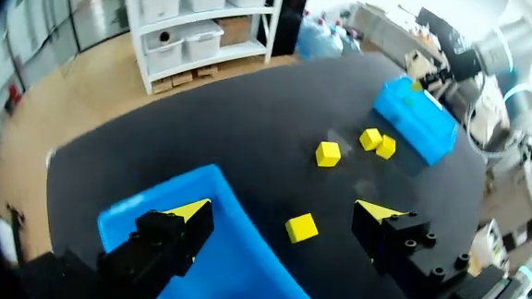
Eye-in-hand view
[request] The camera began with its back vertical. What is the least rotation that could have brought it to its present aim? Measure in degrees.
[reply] about 56 degrees
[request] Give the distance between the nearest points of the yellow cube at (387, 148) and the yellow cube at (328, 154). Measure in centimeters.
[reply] about 9.7 cm
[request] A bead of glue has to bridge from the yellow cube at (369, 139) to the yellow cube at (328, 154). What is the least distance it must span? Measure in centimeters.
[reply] about 7.4 cm
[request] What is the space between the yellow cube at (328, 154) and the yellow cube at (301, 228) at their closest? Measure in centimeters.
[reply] about 9.4 cm
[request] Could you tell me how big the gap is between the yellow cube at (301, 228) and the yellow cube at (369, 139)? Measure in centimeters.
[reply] about 18.7 cm
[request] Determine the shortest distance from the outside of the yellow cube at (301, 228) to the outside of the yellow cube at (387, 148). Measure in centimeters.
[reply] about 20.0 cm
